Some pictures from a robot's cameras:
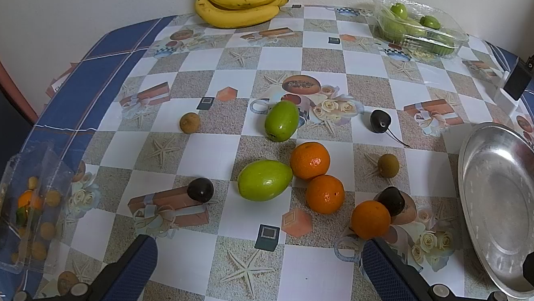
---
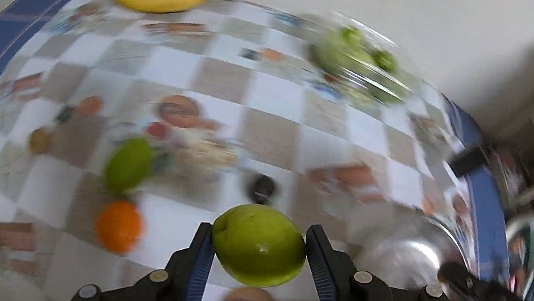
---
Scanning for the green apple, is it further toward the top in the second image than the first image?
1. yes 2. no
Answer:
2
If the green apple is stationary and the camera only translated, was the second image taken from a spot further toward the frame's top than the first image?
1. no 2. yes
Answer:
2
